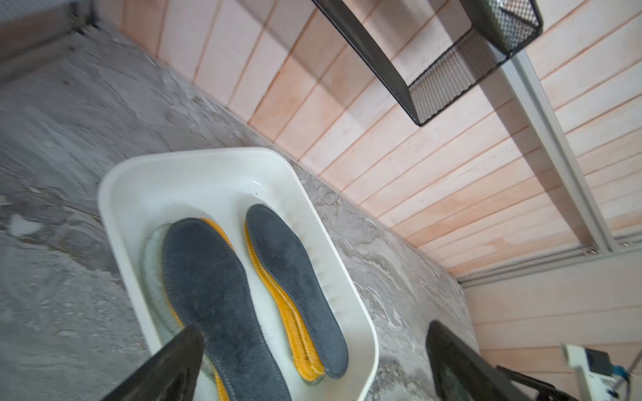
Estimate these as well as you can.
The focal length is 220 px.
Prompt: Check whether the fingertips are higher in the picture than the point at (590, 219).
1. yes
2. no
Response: 2

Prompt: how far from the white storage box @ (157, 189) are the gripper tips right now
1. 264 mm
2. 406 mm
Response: 1

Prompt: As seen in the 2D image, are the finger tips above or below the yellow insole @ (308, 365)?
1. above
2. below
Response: 1

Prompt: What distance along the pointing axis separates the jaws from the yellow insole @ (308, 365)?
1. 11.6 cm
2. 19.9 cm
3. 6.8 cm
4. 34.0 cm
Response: 1

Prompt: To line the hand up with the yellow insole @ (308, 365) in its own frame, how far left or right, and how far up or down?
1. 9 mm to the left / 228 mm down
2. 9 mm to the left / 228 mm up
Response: 1

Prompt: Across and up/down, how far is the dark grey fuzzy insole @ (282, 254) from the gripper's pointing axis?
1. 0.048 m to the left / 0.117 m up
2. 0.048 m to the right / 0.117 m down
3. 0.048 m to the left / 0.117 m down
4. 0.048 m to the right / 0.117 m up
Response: 3

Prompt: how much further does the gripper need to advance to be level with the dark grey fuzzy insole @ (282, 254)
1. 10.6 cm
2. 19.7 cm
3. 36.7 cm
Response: 2

